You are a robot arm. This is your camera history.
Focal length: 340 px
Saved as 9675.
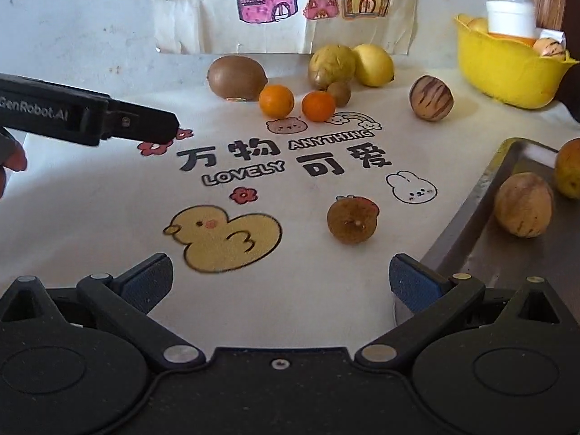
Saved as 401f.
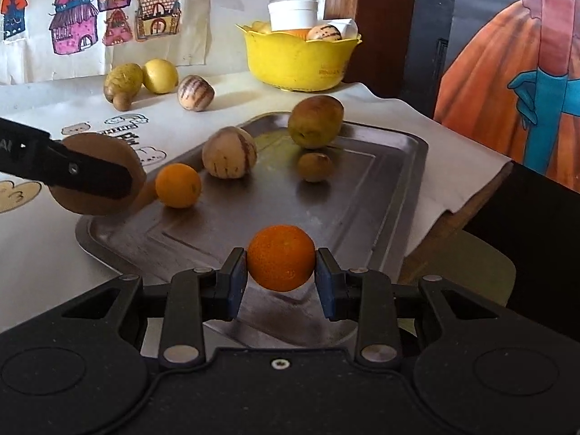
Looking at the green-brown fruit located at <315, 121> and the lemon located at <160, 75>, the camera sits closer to the green-brown fruit.
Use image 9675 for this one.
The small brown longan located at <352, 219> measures 3.0 centimeters across.
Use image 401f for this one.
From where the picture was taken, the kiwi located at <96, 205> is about 17.1 centimeters away.
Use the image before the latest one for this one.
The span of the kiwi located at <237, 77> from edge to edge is 6.5 centimeters.
